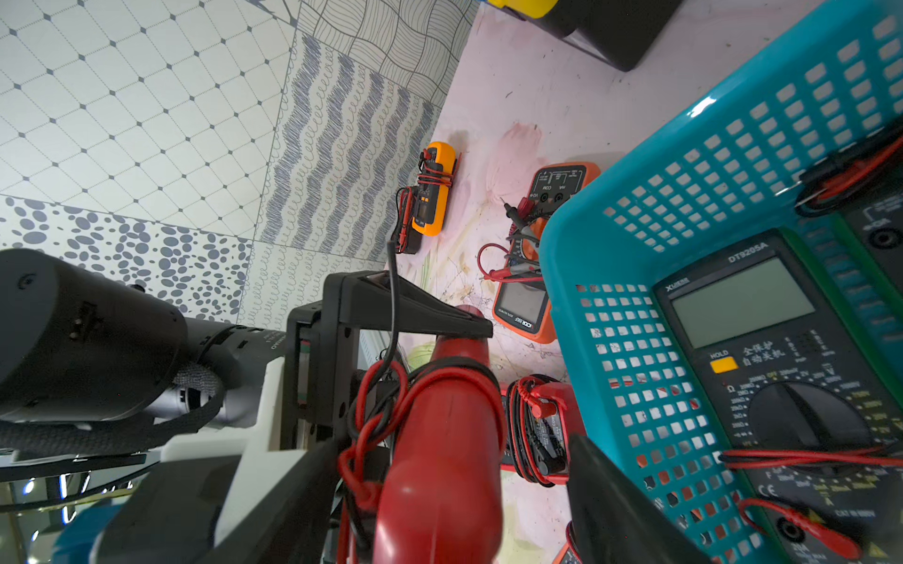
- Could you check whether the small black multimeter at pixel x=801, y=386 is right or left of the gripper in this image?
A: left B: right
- B
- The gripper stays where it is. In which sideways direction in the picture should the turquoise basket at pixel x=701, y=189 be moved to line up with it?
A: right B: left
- B
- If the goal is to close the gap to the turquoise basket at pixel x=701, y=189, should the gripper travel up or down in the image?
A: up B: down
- A
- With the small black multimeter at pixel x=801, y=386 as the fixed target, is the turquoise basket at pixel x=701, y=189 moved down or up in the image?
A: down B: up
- A
